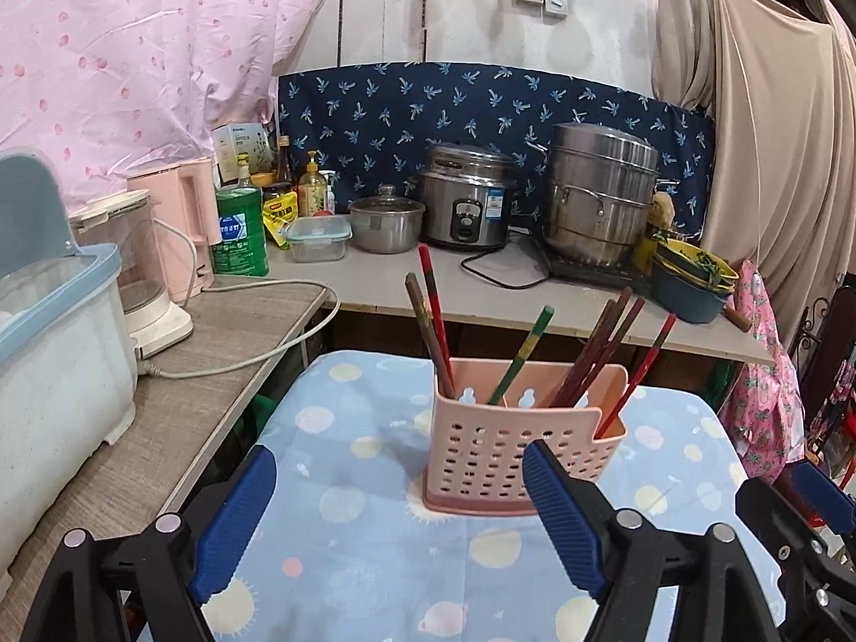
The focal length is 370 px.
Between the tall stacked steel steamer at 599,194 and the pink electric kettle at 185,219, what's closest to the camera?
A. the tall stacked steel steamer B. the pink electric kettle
B
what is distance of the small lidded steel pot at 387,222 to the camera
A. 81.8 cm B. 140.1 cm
A
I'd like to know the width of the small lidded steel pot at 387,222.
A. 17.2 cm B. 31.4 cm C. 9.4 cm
A
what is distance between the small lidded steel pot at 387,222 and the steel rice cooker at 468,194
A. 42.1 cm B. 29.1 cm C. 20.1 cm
C
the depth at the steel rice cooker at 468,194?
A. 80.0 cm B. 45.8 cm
A
